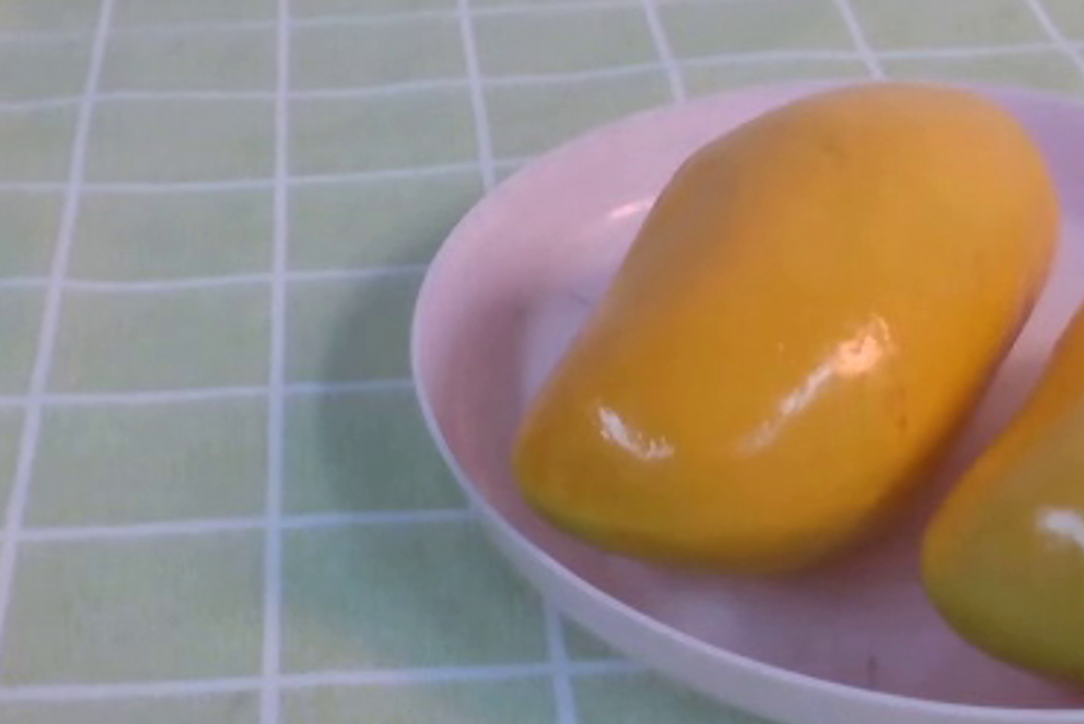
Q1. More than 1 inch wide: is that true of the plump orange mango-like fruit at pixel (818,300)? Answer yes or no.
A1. yes

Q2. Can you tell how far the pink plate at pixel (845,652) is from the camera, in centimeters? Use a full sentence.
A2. The pink plate at pixel (845,652) is at a depth of 29.1 centimeters.

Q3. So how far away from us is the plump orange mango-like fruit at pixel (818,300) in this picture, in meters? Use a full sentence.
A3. The estimated depth of the plump orange mango-like fruit at pixel (818,300) from the camera is 0.279 meters.

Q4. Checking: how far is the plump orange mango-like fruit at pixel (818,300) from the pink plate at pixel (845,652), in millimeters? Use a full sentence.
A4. The distance of the plump orange mango-like fruit at pixel (818,300) from the pink plate at pixel (845,652) is about 58 millimeters.

